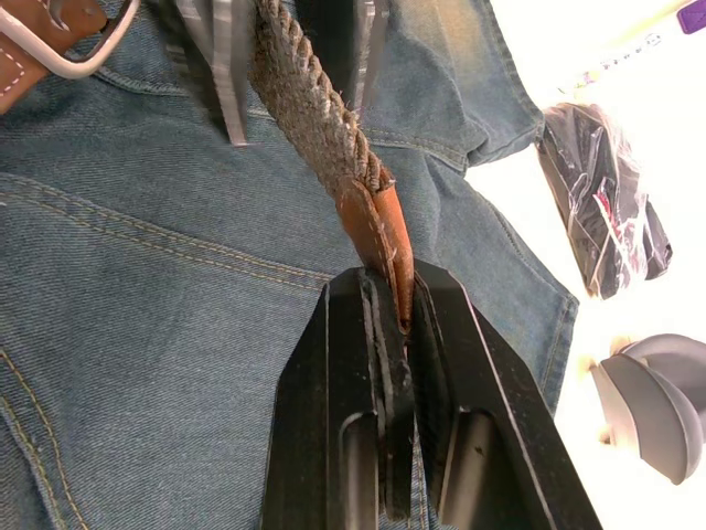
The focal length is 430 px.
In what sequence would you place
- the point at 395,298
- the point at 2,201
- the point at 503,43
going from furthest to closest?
1. the point at 503,43
2. the point at 2,201
3. the point at 395,298

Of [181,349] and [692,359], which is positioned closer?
[181,349]

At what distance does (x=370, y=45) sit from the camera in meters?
0.093

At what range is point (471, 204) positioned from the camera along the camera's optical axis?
12.87 inches

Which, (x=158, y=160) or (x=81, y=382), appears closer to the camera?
(x=81, y=382)

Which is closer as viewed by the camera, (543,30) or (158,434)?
(158,434)

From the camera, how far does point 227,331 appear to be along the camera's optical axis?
7.46 inches

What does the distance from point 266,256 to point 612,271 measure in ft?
1.232

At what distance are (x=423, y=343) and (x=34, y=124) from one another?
0.165 meters

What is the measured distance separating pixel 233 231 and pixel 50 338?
84 millimetres

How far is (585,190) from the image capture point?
1.415 feet

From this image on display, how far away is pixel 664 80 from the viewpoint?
0.462 m

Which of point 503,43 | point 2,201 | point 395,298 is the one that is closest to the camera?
point 395,298

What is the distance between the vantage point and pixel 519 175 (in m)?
0.410

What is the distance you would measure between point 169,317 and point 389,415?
0.140 meters

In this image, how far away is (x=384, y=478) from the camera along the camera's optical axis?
6.4 centimetres

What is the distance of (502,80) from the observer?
413 millimetres

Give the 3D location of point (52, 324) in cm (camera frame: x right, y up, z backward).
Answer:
(-10.2, -2.2, -14.4)

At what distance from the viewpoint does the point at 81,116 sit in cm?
16.6

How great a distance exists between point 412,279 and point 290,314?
0.140 meters

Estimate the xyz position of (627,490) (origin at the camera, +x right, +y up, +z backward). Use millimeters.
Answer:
(258, -217, -401)

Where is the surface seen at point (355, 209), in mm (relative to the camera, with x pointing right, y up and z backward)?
(0, 10, -86)

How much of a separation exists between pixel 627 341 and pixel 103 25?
21.14 inches
